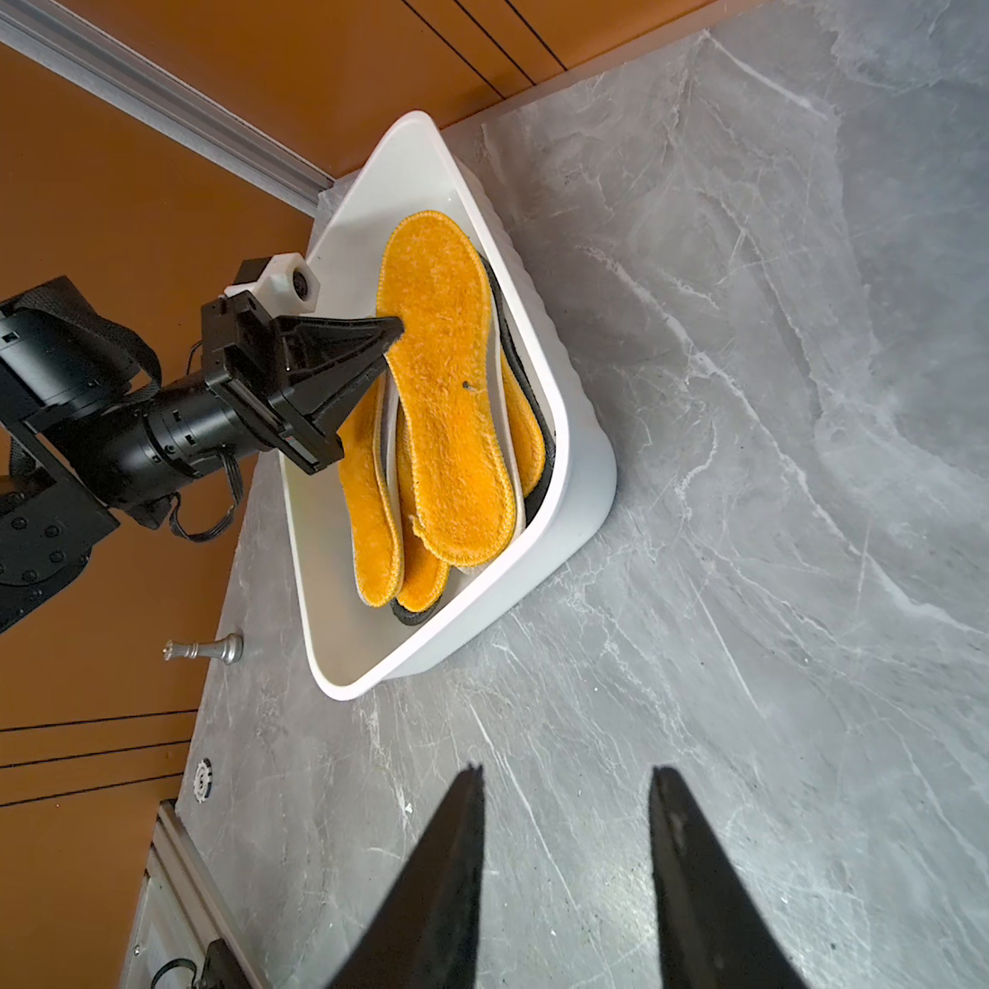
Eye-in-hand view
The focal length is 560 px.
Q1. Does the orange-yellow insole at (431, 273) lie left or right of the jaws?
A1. Left, no doubt.

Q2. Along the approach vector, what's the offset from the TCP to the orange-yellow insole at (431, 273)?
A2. The orange-yellow insole at (431, 273): 32.7 centimetres.

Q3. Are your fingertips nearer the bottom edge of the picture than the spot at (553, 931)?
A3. No.

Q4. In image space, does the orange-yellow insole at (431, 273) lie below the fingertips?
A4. No.

